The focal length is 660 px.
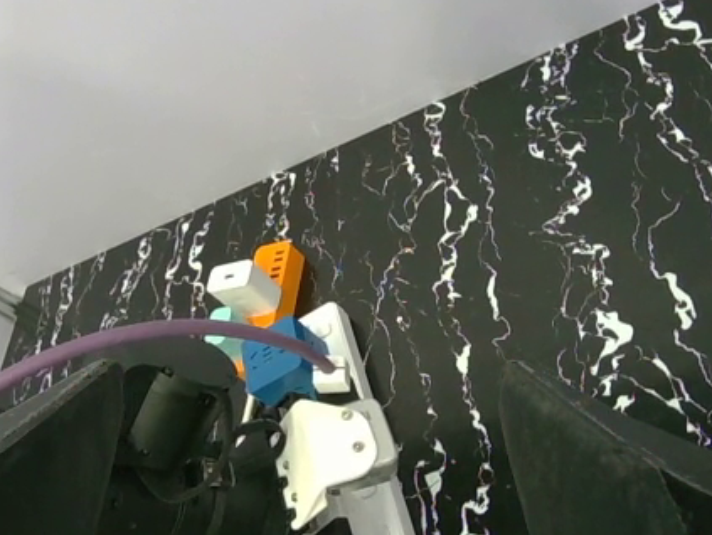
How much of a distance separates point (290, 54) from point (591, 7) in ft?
1.050

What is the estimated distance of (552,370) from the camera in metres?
0.541

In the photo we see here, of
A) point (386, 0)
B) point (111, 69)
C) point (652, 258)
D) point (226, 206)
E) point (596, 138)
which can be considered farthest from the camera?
point (226, 206)

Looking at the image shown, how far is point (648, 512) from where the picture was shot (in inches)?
3.28

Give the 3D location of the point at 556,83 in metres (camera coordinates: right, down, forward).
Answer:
(0.210, -0.193, 0.712)

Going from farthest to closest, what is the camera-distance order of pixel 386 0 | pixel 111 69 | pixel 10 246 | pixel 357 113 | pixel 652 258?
pixel 10 246, pixel 357 113, pixel 111 69, pixel 386 0, pixel 652 258

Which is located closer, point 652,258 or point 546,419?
point 546,419

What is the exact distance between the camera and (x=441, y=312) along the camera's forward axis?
0.625 meters

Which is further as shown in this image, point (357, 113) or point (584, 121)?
point (357, 113)

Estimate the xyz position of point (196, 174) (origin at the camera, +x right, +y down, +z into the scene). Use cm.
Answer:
(-21.3, -12.4, 87.1)

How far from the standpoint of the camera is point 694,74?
2.073 feet

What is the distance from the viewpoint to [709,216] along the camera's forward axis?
54.8 centimetres

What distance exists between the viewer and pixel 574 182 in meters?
0.632

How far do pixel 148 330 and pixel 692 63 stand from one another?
572 mm

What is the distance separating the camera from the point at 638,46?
0.683 meters

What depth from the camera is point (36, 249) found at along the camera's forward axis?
981 mm

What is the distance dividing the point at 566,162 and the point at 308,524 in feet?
1.446

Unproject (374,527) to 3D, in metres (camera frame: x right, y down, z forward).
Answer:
(0.014, 0.204, 0.510)

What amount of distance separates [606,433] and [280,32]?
26.79 inches

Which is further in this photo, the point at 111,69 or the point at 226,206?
the point at 226,206

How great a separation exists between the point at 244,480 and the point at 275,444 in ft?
0.087

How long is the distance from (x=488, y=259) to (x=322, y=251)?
0.668 feet

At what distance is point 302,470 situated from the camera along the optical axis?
1.175ft
